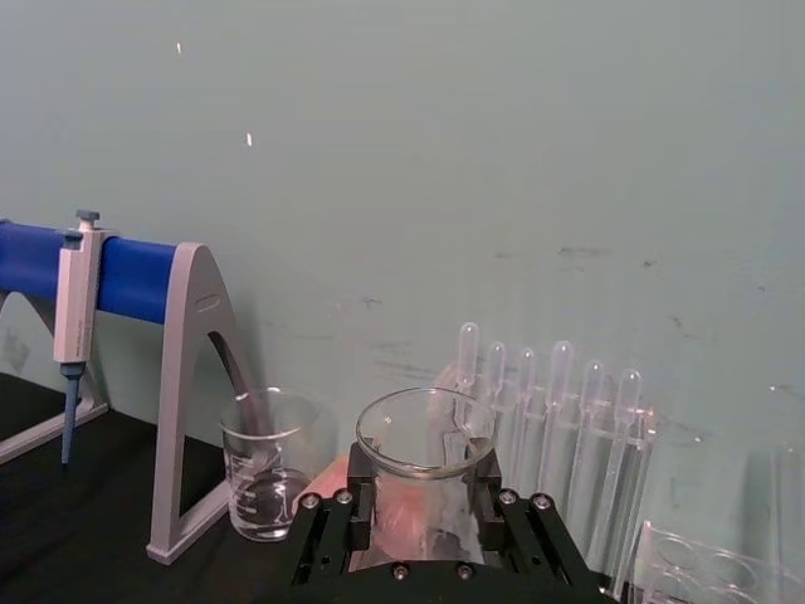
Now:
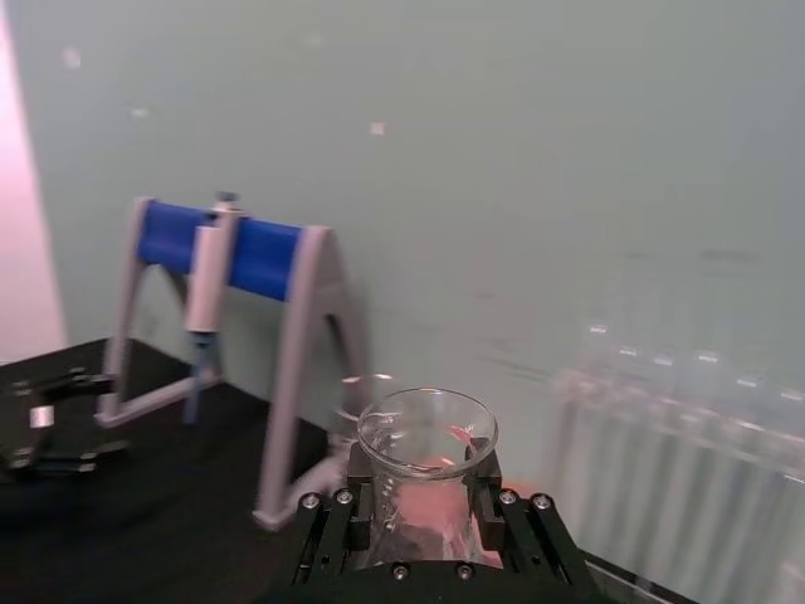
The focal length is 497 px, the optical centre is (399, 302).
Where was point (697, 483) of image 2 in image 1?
[567, 461]
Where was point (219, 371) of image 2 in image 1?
[104, 399]
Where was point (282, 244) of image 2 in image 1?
[157, 263]
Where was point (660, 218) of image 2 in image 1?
[517, 222]
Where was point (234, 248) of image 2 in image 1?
[102, 270]
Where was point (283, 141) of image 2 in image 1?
[153, 154]
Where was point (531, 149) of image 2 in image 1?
[398, 160]
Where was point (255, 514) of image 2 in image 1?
[149, 548]
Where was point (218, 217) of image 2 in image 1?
[81, 237]
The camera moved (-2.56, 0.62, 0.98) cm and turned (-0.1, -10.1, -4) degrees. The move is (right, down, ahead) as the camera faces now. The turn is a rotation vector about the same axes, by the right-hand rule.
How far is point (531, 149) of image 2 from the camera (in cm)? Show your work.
Same point in image 1: (398, 160)
Lens distortion: small
Without the rotation = (398, 160) rotated by (0.1, 10.1, 4) degrees = (497, 160)
Shift in x = 497 - 531 = -34 px
Pixels from centre = 497 - 399 = 98 px
Depth = (focal length * move right - pixels from centre * move ahead) / shift = (497 * (-2.56) - 98 * 0.98) / (-34) = (-1272.32 - 96.04) / (-34) = -1368.36 / (-34) = 40.2 cm
